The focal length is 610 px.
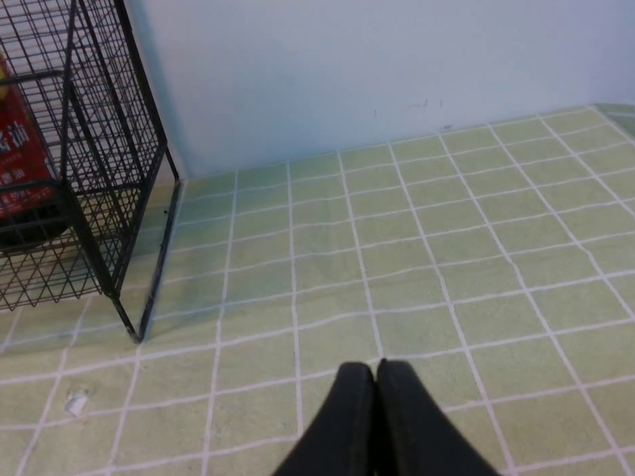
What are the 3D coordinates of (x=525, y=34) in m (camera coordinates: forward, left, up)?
(0.543, -0.186, 0.182)

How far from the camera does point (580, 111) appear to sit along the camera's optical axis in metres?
0.58

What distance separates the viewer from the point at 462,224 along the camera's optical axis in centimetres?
45.9

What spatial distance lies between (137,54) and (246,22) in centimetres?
9.4

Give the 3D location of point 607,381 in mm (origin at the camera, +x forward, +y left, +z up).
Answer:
(107, -52, -25)

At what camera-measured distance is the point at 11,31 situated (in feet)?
1.66

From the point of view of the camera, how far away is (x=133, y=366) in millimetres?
379

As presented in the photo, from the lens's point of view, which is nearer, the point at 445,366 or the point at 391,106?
the point at 445,366

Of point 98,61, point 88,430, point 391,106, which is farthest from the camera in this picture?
point 391,106

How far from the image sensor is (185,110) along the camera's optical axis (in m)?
0.55

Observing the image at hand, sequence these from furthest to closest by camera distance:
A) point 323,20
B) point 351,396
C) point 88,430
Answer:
point 323,20
point 88,430
point 351,396

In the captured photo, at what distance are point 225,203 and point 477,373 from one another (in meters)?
0.28

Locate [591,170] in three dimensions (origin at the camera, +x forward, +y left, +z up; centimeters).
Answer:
(49.7, -22.5, 5.5)

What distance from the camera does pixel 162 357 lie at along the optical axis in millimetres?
383

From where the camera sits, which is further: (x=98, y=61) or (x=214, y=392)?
(x=98, y=61)

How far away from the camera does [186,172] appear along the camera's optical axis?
0.59 metres

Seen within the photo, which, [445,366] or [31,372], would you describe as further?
[31,372]

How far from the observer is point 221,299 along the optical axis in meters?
0.42

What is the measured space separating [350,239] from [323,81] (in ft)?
0.55

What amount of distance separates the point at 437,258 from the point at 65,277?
0.28m

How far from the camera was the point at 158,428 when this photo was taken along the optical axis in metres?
0.34

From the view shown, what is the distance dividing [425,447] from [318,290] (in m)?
0.34

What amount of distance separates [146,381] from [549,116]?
0.44m
